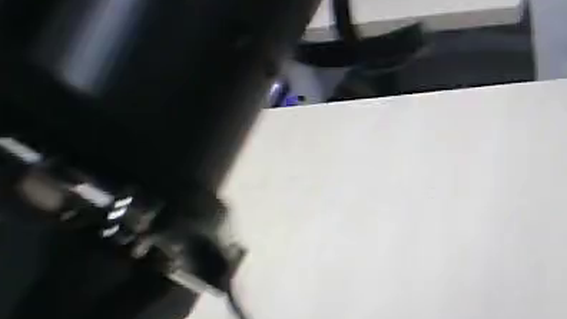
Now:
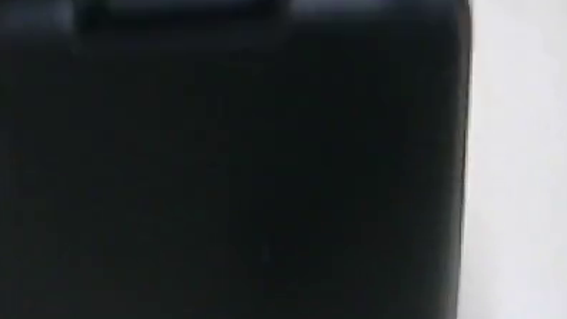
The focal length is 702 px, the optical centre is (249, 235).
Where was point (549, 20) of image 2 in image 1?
out of view
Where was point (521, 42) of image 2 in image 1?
out of view
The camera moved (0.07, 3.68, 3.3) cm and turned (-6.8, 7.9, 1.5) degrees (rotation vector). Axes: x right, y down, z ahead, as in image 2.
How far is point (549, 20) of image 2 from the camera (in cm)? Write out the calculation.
Same point in image 1: out of view, so can't triangulate
Estimated depth ≈ 48.3 cm
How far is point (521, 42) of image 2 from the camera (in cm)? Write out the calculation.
Same point in image 1: out of view, so can't triangulate
Estimated depth ≈ 46.9 cm
